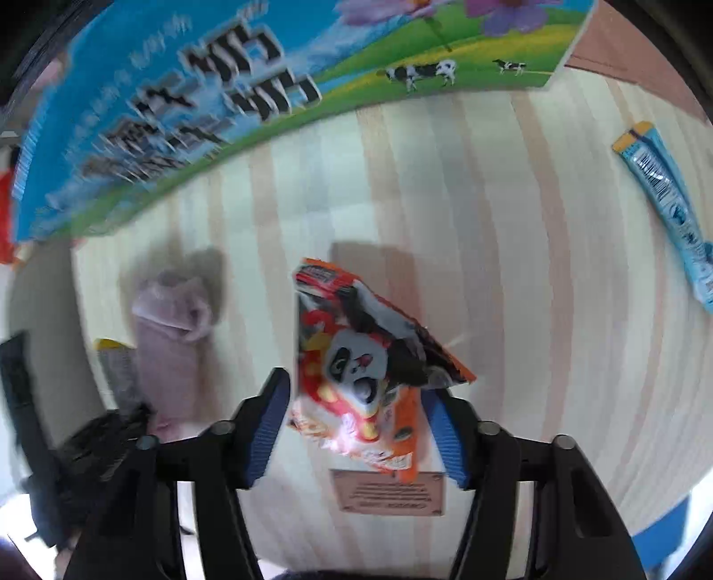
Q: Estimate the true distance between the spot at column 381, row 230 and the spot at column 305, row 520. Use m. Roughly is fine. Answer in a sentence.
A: distance from the spot at column 381, row 230 to the spot at column 305, row 520 is roughly 0.23 m
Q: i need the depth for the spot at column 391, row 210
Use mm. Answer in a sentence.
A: The estimated depth of the spot at column 391, row 210 from the camera is 119 mm.
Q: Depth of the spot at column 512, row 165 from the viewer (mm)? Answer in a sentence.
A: The spot at column 512, row 165 lies at roughly 99 mm from the camera.
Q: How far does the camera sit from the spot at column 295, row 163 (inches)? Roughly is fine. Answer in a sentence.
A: The spot at column 295, row 163 sits 5 in from the camera.
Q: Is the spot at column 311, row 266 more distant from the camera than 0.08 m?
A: Yep.
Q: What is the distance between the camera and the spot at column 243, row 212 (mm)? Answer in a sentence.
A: The depth of the spot at column 243, row 212 is 138 mm.
